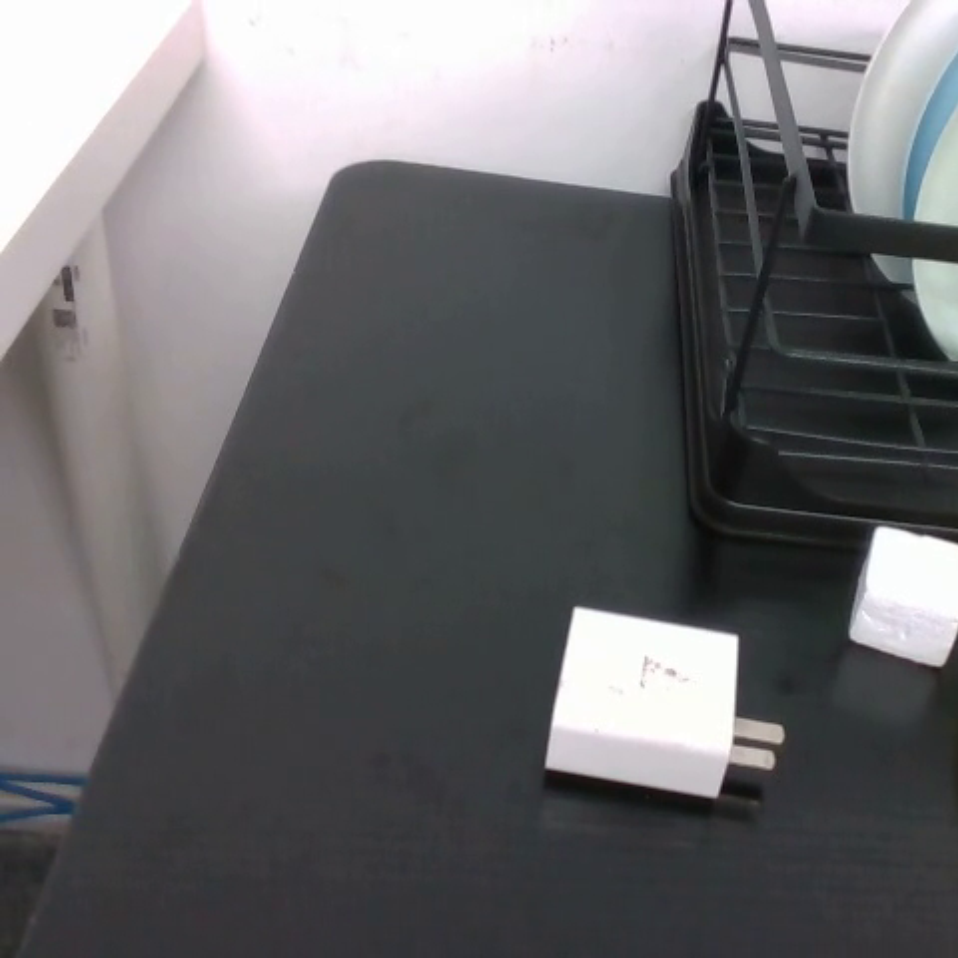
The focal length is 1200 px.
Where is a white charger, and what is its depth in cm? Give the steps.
Position in the image: (645, 703)
Endpoints: (559, 688), (781, 726)
Span in the image = √((781 − 559)² + (726 − 688)²) = 225 px
Actual span ≈ 7.3 cm
Depth = focal length × actual span ÷ span in the image = 1200 × 7.3 ÷ 225 = 38.9 cm
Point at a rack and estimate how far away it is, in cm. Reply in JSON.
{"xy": [831, 420], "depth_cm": 51.2}
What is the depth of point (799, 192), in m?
0.391
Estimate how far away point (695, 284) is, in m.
0.575
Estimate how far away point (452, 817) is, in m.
0.353
